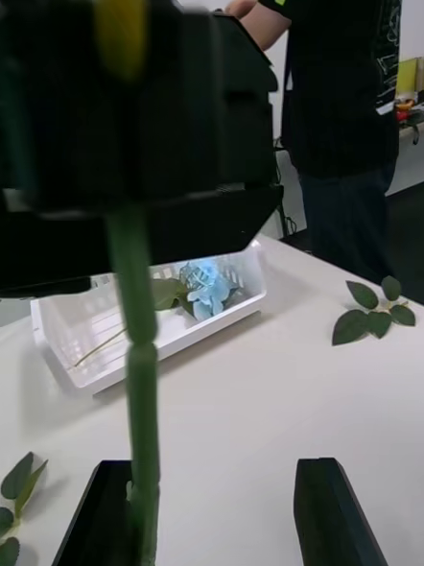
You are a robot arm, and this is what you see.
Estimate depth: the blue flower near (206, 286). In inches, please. about 24.5in
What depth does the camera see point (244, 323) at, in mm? about 633mm
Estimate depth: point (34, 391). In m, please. about 0.609m
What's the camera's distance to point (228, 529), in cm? about 34.8cm
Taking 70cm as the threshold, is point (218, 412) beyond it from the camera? no
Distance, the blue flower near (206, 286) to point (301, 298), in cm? about 17.1cm
